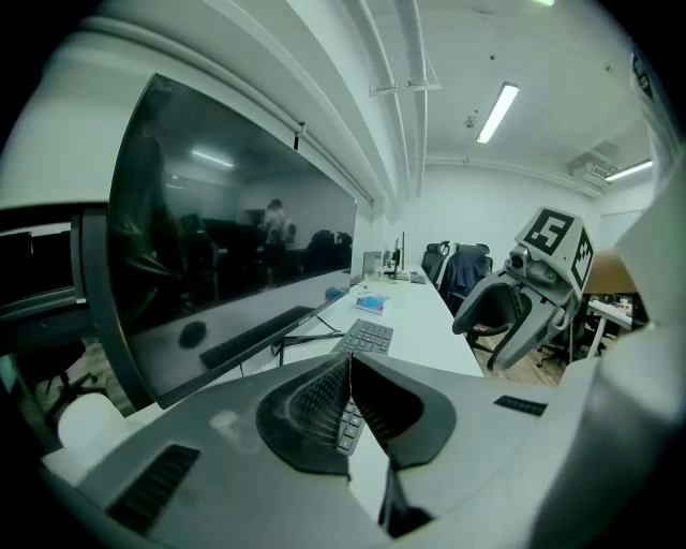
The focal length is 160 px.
Checking: how far is the surface at (434, 193) from my camera right now? Roughly is fine. Use a full sentence.
The surface at (434, 193) is at a depth of 112 inches.
Distance from camera to the surface at (293, 358) minus distance to the surface at (385, 362): what is it? Roughly is fine. Use a full sentence.
From the camera, the surface at (293, 358) is more distant than the surface at (385, 362) by 11 inches.
Work out how far the surface at (296, 220) is from the camera's viewpoint. Roughly is fine. Use a full sentence.
The range from the camera to the surface at (296, 220) is 12 inches.
how about the surface at (321, 336), is it farther than 40 inches from the camera
Answer yes or no.
no
